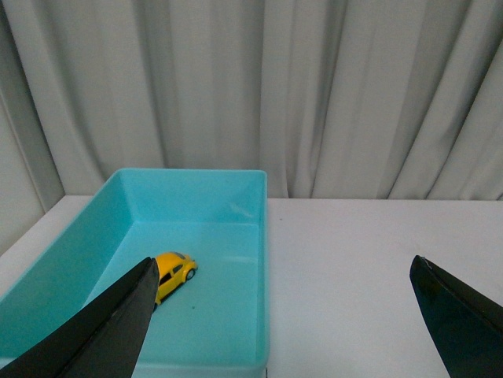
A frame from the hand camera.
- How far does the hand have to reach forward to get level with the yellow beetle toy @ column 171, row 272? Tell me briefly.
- 0.201 m forward.
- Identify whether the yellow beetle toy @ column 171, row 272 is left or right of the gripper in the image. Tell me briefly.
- Left, no doubt.
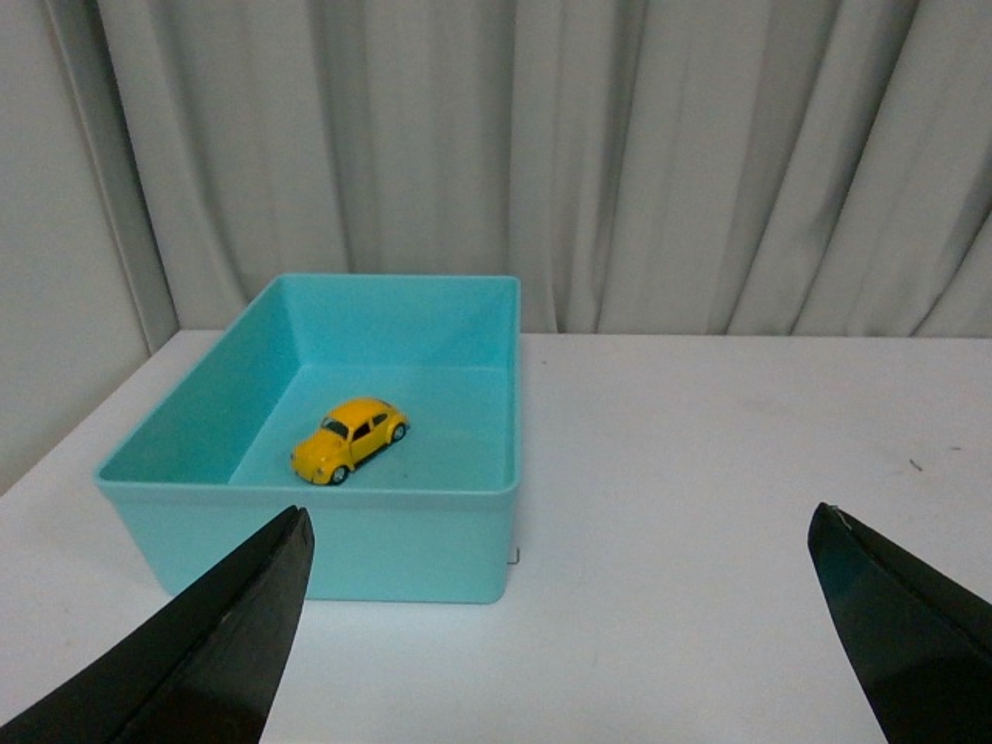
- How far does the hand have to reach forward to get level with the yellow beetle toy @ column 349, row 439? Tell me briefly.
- 0.311 m forward.
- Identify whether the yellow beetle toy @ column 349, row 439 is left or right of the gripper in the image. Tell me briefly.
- Left, no doubt.
